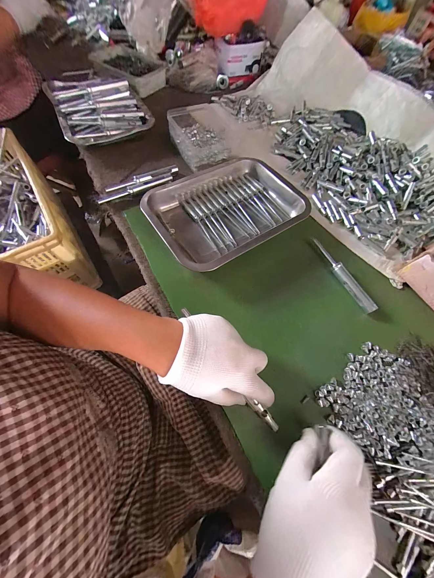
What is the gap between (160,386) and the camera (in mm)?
358

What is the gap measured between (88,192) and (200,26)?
2.887 ft

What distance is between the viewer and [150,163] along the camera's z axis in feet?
1.52

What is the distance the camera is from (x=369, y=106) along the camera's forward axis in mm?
540

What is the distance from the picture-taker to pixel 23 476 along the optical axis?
0.15 m

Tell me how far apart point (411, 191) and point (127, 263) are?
3.214ft

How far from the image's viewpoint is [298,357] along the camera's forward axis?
292 millimetres

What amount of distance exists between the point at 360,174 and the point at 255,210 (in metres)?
0.24

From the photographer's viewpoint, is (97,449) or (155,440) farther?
(155,440)

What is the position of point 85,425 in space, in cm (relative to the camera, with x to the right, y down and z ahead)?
(-12.7, 13.2, 20.5)

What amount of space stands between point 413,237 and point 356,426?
337 millimetres

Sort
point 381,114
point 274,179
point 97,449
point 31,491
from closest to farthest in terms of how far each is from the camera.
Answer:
point 31,491, point 97,449, point 274,179, point 381,114

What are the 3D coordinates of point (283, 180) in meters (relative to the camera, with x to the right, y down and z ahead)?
(0.124, -0.204, 0.400)

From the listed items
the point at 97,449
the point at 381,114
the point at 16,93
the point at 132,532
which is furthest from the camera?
the point at 16,93

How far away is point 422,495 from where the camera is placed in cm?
22.5

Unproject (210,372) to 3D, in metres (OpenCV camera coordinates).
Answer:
(-0.006, 0.080, 0.204)

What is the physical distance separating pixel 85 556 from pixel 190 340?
6.93 inches

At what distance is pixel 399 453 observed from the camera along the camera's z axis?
245 mm

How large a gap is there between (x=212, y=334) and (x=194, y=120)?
506mm

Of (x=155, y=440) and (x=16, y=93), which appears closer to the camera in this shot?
(x=155, y=440)

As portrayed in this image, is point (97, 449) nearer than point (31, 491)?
No

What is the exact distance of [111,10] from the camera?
24.90 inches
